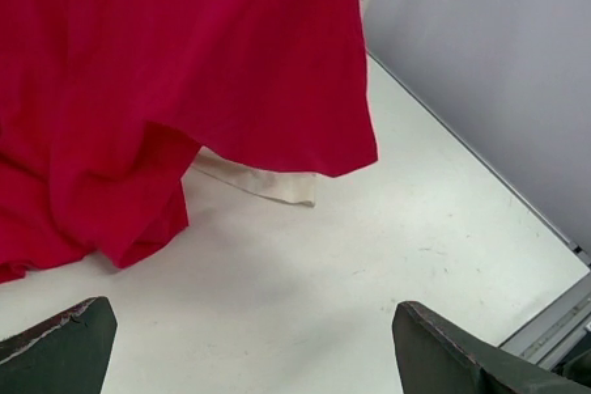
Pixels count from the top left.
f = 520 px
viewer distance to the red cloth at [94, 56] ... 435 mm
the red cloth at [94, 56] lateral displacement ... left 146 mm
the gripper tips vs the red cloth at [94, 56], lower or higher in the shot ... lower
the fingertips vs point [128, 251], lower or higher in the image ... lower
